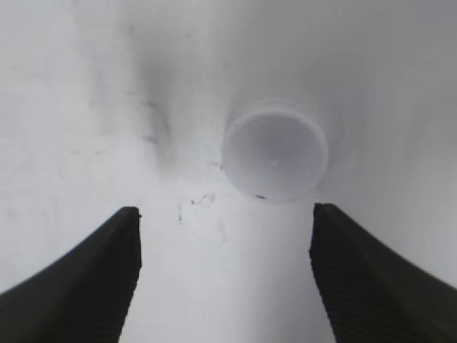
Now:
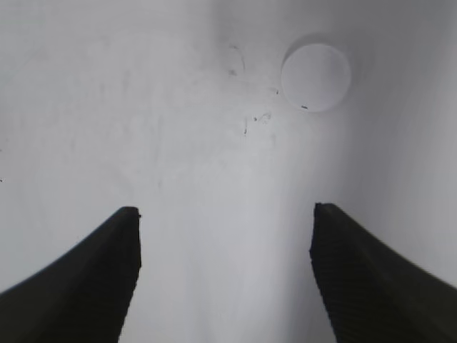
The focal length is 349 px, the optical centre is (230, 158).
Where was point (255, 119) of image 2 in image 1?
[192, 202]
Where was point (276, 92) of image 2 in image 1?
[220, 168]
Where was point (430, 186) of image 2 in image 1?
hidden
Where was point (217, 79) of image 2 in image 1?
[130, 149]
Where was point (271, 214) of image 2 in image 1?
[224, 318]
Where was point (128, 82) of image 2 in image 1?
out of view
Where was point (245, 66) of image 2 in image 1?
[170, 132]
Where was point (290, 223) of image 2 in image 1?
[250, 329]
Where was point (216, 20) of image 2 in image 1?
[118, 64]
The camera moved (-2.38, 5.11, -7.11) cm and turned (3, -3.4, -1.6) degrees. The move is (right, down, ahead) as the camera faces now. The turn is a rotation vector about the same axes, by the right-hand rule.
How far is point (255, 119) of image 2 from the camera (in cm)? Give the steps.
Same point in image 1: (192, 202)
Lens distortion: small
With the camera's turn undone = (192, 202) rotated by (-3, 3.4, 1.6) degrees = (211, 220)
Shift in y = 220 - 119 = 101 px
Pixels from centre = 220 - 158 = 62 px
Depth = (focal length * move down - pixels from centre * move ahead) / shift = (349 * 5.11 - 62 * (-7.11)) / 101 = (1783.39 - (-440.82)) / 101 = 2224.21 / 101 = 22.0 cm
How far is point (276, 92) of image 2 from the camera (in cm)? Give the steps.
Same point in image 1: (220, 168)
Lens distortion: small
With the camera's turn undone = (220, 168) rotated by (-3, 3.4, 1.6) degrees = (240, 186)
Shift in y = 186 - 92 = 94 px
Pixels from centre = 186 - 158 = 28 px
Depth = (focal length * move down - pixels from centre * move ahead) / shift = (349 * 5.11 - 28 * (-7.11)) / 94 = (1783.39 - (-199.08)) / 94 = 1982.47 / 94 = 21.1 cm
